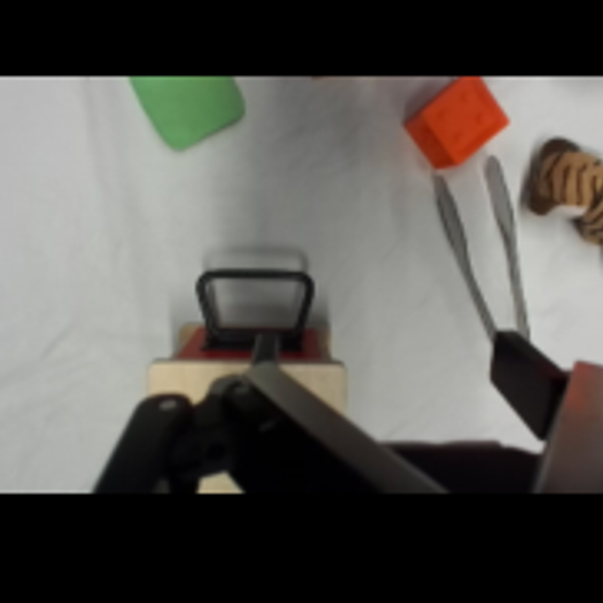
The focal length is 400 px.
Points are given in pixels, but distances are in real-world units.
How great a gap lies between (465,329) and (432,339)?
0.122 feet

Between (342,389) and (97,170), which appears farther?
(97,170)

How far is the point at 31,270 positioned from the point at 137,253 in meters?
0.103

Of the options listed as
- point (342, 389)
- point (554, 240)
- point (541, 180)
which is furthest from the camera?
point (554, 240)

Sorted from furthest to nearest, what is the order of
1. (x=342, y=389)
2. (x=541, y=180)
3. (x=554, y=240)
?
(x=554, y=240) > (x=541, y=180) > (x=342, y=389)

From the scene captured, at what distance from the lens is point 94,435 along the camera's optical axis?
0.436 metres

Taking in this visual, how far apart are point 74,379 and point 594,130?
0.582 metres

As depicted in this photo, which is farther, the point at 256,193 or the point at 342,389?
the point at 256,193

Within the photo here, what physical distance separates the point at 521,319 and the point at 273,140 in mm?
317

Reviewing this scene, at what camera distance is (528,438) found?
461 mm

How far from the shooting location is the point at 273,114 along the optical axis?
37.2 centimetres

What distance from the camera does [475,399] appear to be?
44.6cm

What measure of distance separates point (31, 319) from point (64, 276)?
0.057 m

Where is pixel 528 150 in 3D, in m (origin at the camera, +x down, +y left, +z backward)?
(-0.149, -0.224, -0.389)

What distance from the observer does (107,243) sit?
1.283ft

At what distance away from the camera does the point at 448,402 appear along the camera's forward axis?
44.6 cm

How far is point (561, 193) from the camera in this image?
0.352m

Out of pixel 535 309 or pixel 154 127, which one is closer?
pixel 154 127

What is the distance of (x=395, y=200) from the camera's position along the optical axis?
0.395 meters

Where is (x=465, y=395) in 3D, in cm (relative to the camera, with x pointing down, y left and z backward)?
(10.5, -18.2, -44.5)

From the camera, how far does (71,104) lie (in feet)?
1.187

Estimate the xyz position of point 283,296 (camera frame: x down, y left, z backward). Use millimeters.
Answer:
(-5, 19, -410)

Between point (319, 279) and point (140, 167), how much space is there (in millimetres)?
203
